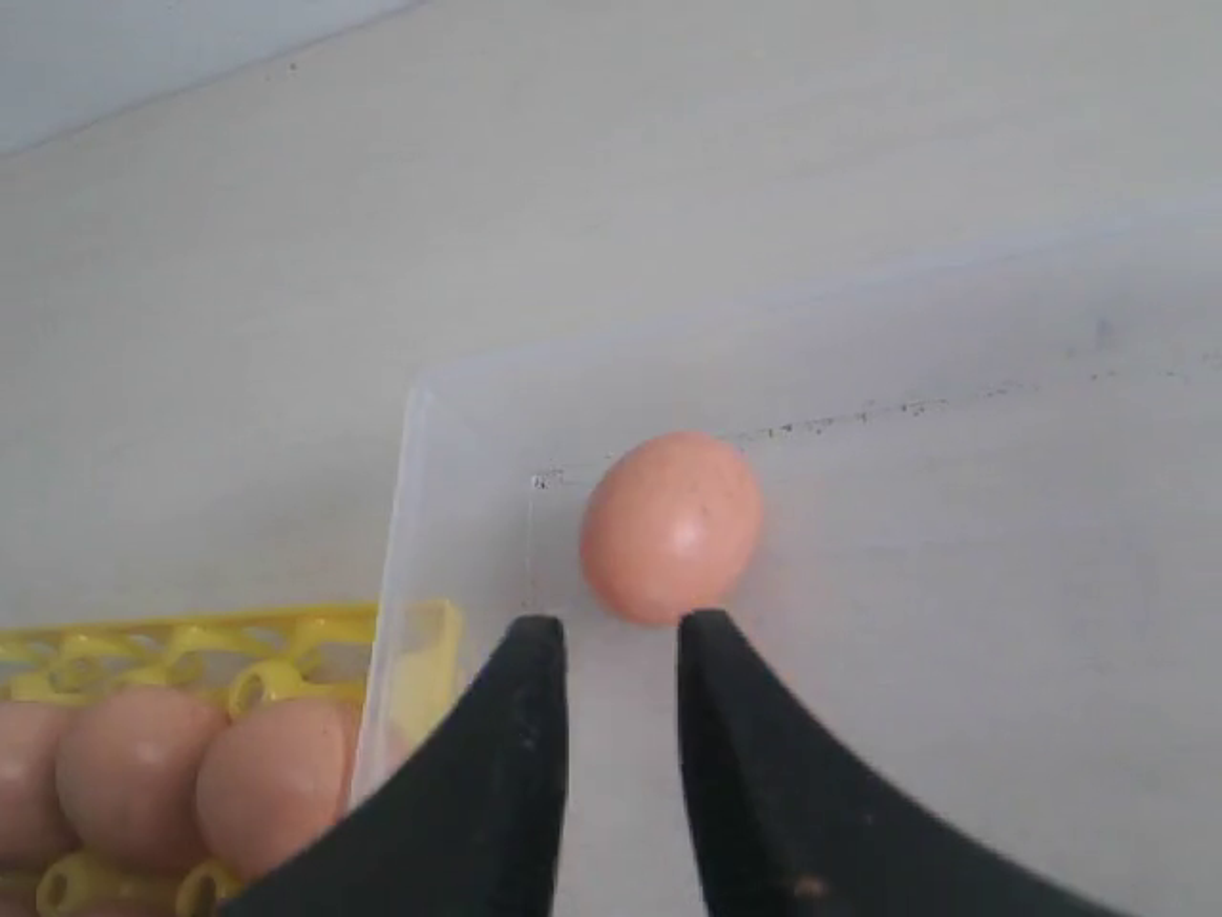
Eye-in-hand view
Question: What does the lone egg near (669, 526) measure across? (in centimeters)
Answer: approximately 5 cm

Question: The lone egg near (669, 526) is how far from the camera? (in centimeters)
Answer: approximately 23 cm

